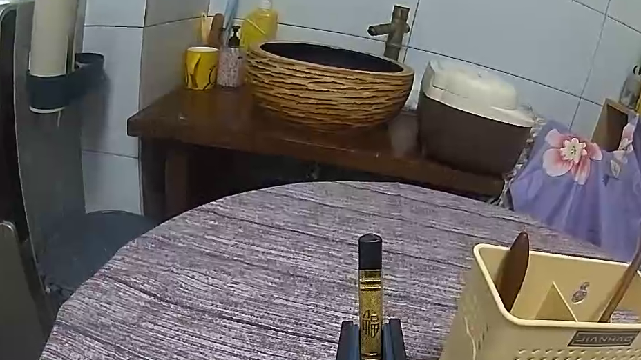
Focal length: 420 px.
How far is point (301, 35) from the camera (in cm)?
110.6
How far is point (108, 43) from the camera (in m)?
0.71
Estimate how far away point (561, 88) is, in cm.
120.9
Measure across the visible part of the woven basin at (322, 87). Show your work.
Actual span ≈ 33.6 cm
Edges: (247, 74), (405, 101)
Span in pixels = √((405 - 247)² + (101 - 74)²) = 160 px
